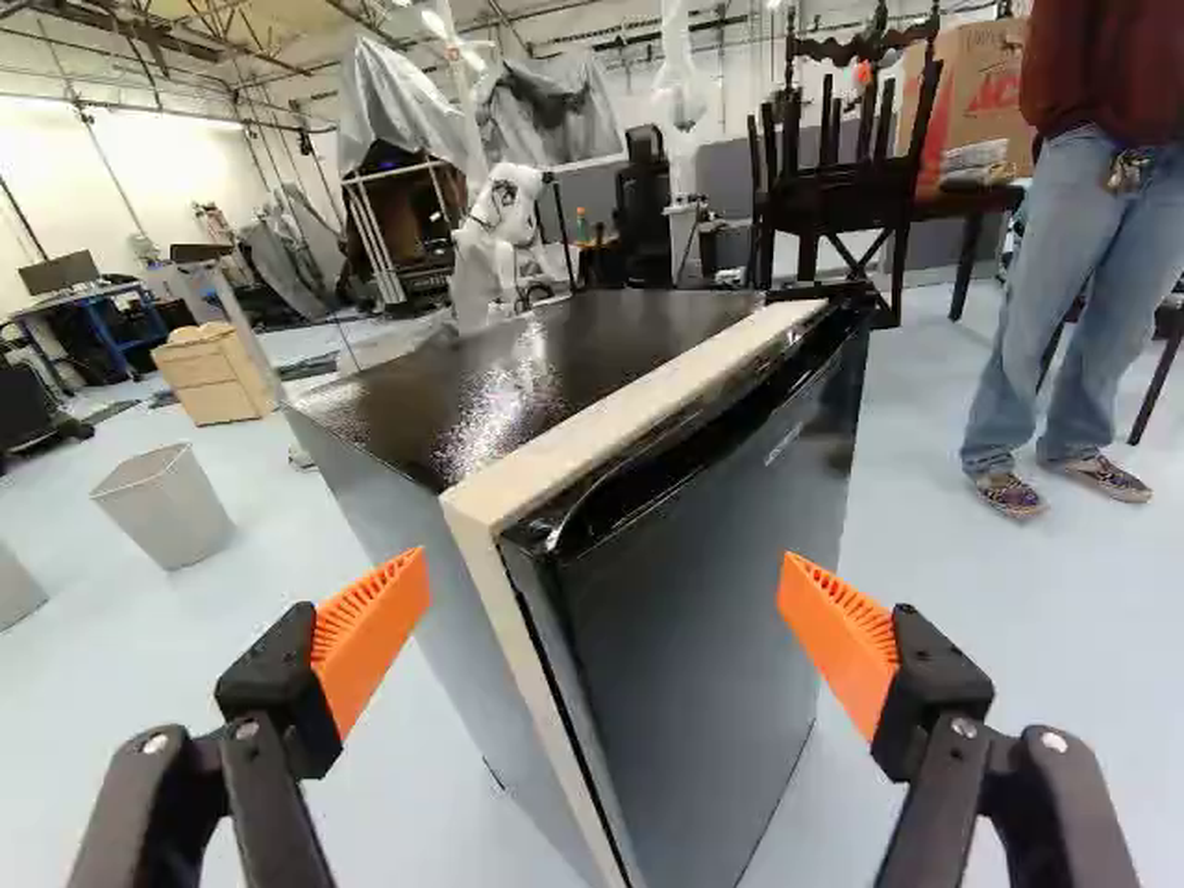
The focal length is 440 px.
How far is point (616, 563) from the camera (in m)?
0.23
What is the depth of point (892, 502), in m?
1.35
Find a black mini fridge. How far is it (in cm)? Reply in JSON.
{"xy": [642, 572], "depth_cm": 25.1}
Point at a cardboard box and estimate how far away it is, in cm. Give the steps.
Location: (204, 361)
Endpoints: (182, 328), (239, 418)
Apparent span = √((239 - 182)² + (418 - 328)²) = 107 px
Real span ≈ 62.0 cm
Depth = focal length · real span / apparent span = 440 · 62.0 / 107 = 255.0 cm
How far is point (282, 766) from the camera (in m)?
0.09
